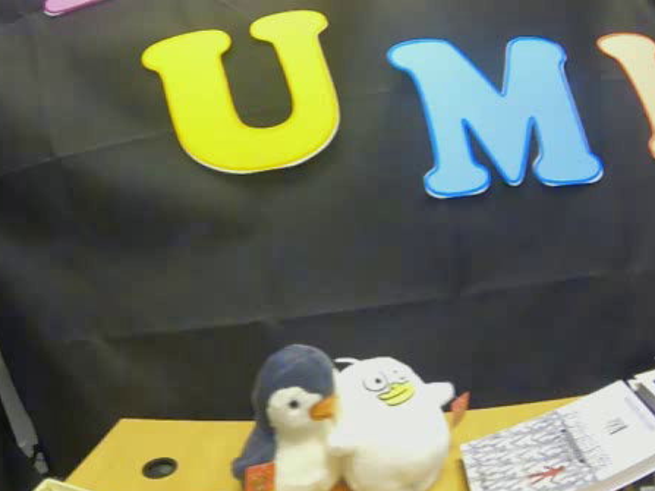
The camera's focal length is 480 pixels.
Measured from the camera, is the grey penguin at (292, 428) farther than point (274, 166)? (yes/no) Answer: no
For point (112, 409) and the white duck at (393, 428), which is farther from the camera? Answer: point (112, 409)
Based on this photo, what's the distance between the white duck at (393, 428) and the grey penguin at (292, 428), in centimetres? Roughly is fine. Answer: roughly 11 cm
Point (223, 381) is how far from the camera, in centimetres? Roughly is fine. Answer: roughly 81 cm
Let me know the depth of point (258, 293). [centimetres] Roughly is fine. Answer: roughly 80 cm
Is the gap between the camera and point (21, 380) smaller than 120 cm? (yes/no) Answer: yes
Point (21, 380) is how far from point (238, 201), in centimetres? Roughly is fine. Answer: roughly 63 cm
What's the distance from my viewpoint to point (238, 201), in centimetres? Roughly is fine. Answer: roughly 79 cm
